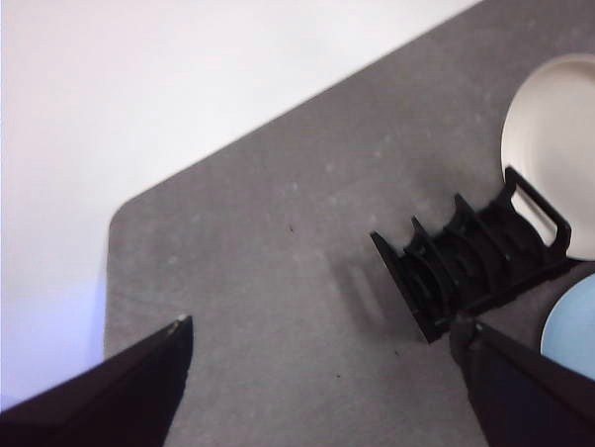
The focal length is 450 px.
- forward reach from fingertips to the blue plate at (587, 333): 26.7 centimeters.
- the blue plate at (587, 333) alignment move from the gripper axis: Right by 25.9 centimeters, down by 17.1 centimeters.
